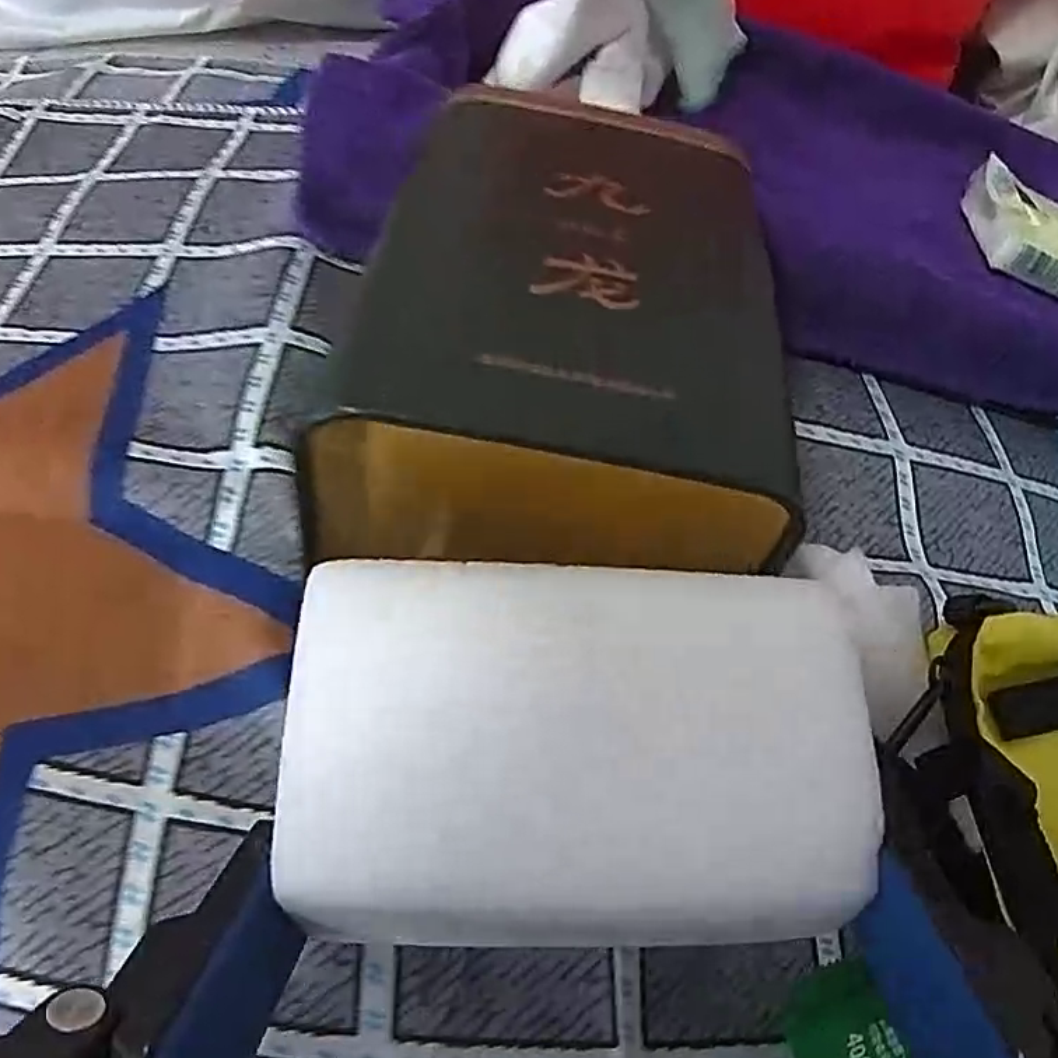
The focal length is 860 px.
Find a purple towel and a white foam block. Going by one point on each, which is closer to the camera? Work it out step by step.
Purple towel: pixel (862, 158), depth: about 32.8 cm
White foam block: pixel (512, 752), depth: about 10.3 cm
Compare the depths: 10.3 < 32.8
Closer to the camera: white foam block
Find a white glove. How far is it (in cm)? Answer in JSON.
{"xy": [645, 7], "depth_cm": 26.9}
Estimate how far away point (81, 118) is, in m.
0.237
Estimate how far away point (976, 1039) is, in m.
0.074
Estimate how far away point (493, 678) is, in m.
0.108
